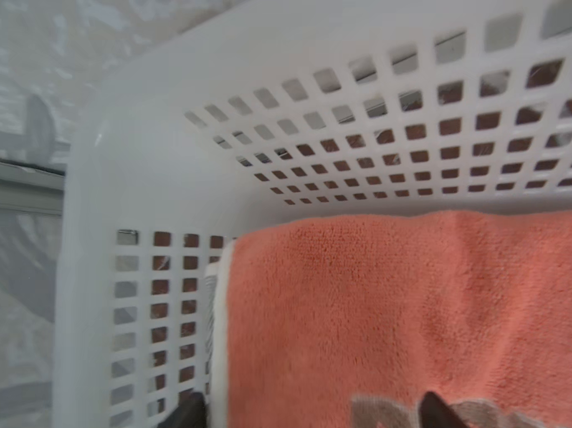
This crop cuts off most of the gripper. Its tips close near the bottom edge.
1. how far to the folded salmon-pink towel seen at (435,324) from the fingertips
Estimated at 6.7 centimeters.
